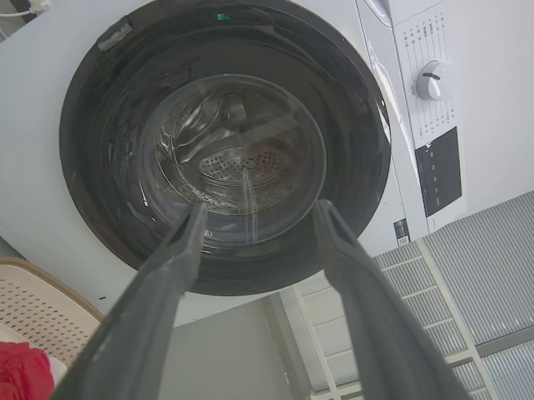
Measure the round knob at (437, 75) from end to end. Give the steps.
Physical span ≈ 5.6 cm
Edges: (437, 61), (437, 100)
Apparent span = 100 − 61 = 39 px
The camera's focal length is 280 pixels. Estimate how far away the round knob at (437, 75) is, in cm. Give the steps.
Distance = focal length × physical span / apparent span = 280 × 5.6 / 39 = 40.2 cm
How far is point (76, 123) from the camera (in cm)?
36.7
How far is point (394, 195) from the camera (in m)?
0.50
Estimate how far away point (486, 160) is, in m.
0.53
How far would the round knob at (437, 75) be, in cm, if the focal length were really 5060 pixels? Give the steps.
Distance = focal length × physical span / apparent span = 5060 × 5.6 / 39 = 726.6 cm
